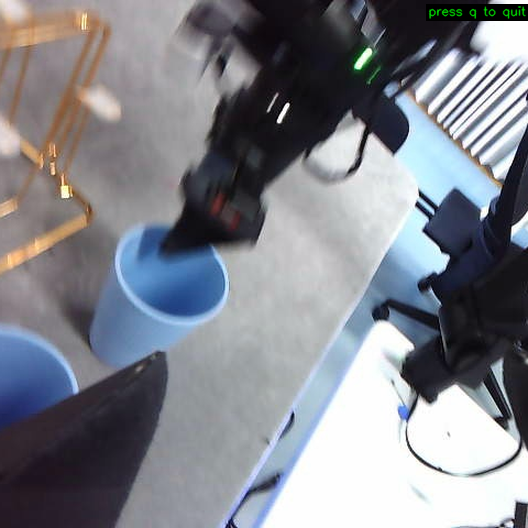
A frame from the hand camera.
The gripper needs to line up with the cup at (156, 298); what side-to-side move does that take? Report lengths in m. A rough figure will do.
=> left 0.15 m
